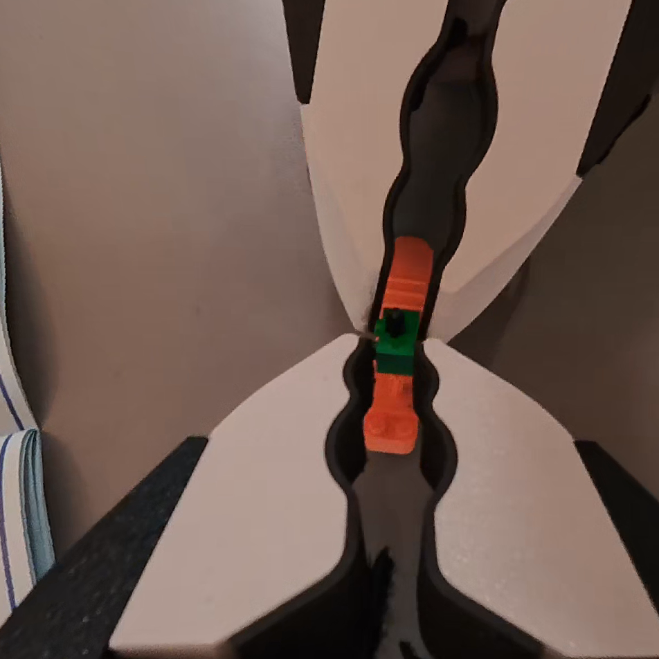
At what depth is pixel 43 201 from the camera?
0.209 m

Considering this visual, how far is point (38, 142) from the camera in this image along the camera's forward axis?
0.219m

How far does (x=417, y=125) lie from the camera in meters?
0.214

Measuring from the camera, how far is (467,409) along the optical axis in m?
0.098

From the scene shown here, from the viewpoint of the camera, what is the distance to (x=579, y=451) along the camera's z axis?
0.286 feet

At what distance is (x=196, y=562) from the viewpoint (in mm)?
73

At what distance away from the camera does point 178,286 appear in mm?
193

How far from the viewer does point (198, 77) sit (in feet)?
0.745
